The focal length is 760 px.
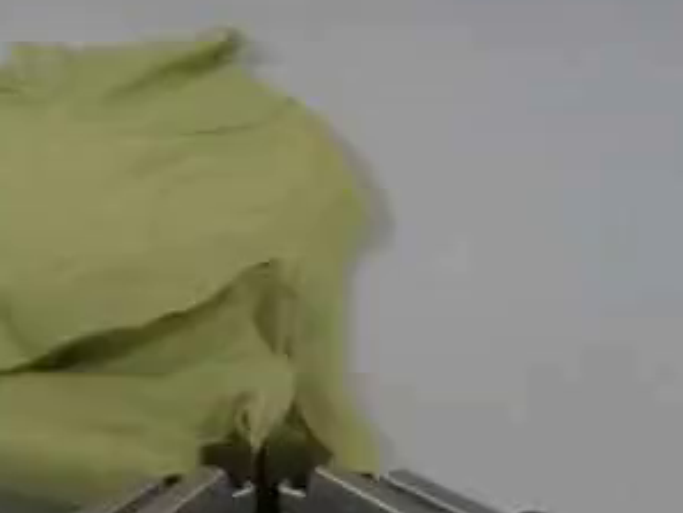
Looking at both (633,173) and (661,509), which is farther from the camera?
(633,173)

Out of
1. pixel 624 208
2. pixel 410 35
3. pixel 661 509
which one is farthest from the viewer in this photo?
pixel 410 35

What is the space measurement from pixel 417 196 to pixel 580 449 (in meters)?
0.15

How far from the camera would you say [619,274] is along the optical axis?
0.33 metres

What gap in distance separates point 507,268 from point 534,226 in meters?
0.03

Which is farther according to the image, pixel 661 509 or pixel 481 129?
pixel 481 129

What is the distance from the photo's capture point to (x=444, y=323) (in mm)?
300

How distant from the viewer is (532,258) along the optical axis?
334mm

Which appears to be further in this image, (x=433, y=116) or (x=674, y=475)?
(x=433, y=116)

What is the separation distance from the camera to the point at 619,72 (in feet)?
1.55

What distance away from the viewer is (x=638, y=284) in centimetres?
32.3

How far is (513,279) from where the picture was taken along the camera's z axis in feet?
1.06

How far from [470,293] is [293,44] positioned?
0.823 ft

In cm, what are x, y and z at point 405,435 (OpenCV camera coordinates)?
(2.1, 6.0, 25.6)

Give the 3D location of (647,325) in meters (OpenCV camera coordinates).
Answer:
(0.114, 0.027, 0.304)

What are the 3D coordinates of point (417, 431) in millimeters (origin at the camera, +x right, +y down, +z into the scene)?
(25, 59, 258)

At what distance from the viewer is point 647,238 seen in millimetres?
348

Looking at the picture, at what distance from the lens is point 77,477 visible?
8.30 inches

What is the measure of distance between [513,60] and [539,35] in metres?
0.04

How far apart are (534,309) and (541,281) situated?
0.02 metres

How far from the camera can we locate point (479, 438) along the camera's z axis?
25.7cm

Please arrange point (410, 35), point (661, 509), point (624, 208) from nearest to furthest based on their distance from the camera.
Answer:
point (661, 509) < point (624, 208) < point (410, 35)

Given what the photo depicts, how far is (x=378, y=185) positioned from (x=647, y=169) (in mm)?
131
